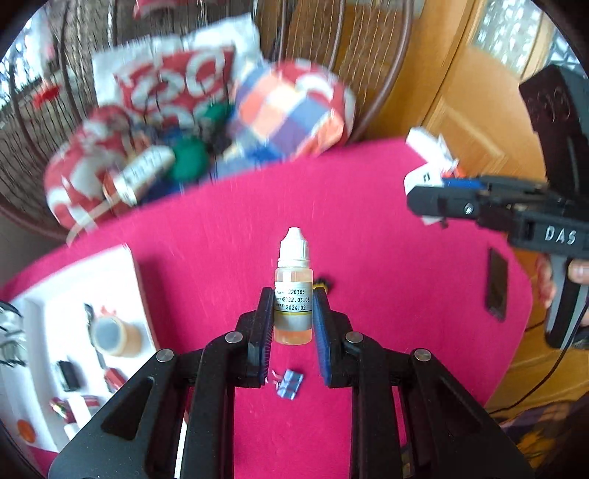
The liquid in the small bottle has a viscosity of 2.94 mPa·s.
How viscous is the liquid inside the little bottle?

The liquid's viscosity is 2.94 mPa·s.

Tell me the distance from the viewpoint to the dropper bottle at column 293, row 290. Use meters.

0.108 metres

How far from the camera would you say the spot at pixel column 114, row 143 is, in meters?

0.326 metres

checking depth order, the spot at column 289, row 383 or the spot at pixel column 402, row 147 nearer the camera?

the spot at column 289, row 383

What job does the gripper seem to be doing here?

Handling a small bottle

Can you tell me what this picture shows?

A black gripper is at a small clear bottle with a white cap over a bright pink table, with a white tray of odds and ends to the left, cushions behind and another black gripper device on the right.

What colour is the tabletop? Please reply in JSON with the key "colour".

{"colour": "pink"}

